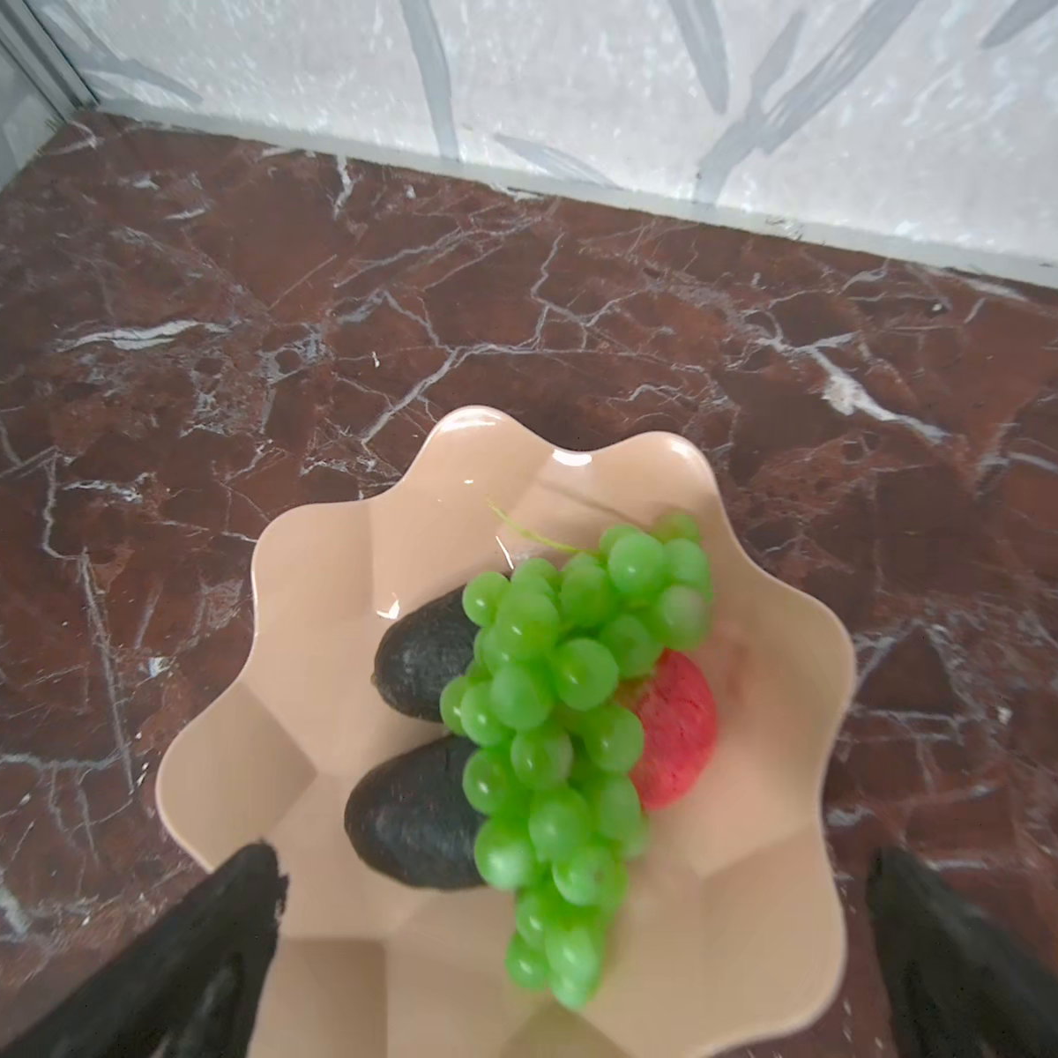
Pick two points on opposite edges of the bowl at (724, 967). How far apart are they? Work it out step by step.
True size: about 24.4 cm
Edges: (182, 732), (836, 732)
Size in pixels = 836 - 182 = 654 px
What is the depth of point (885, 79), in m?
0.328
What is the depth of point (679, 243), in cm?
38.7
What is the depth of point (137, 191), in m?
0.470
